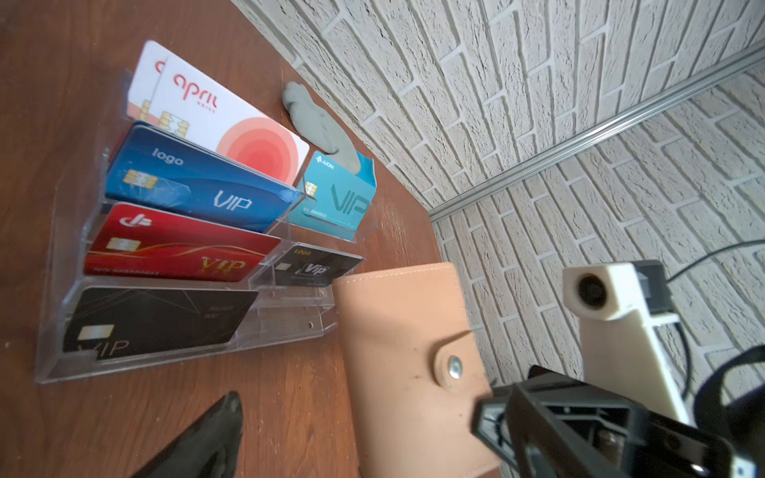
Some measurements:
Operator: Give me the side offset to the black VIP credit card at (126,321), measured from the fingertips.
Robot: 4.9 inches to the left to line up with the black VIP credit card at (126,321).
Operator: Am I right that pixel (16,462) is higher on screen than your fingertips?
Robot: No.
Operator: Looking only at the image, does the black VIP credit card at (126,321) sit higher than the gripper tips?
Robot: Yes.
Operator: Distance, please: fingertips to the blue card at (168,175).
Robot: Roughly 5.4 inches.
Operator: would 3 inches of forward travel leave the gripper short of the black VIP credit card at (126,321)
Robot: No
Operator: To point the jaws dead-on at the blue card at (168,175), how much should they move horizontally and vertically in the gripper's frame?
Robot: The alignment correction needed for the blue card at (168,175) in the tool frame is 3.9 inches to the left and 2.3 inches up.
